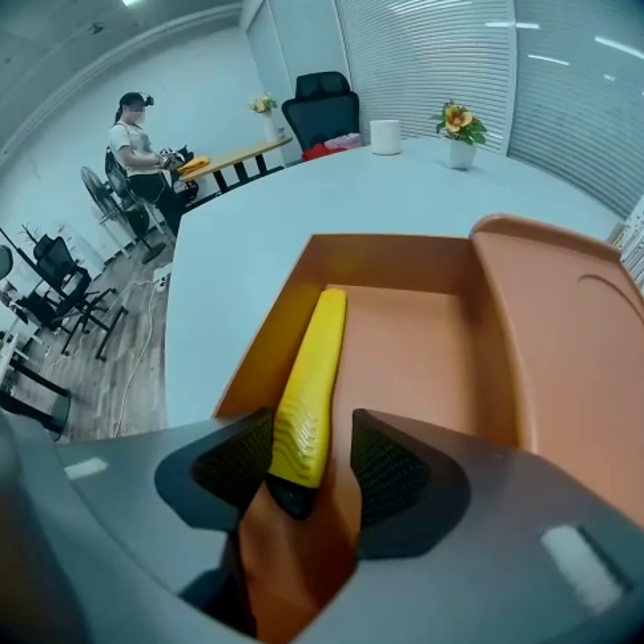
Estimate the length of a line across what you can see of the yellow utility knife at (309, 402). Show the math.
Physical size ≈ 3.1 cm
Edge pixels: (282, 399), (331, 405)
Size in pixels = sqrt((331 - 282)^2 + (405 - 399)^2) = 49 px
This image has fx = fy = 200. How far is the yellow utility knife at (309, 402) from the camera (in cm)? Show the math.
Distance = focal length * physical size / size in pixels = 200 * 3.1 / 49 = 12.7 cm
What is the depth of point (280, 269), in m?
0.22
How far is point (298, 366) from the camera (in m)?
0.14
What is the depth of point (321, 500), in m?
0.09
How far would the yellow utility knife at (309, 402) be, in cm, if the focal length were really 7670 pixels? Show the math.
Distance = focal length * physical size / size in pixels = 7670 * 3.1 / 49 = 485.2 cm
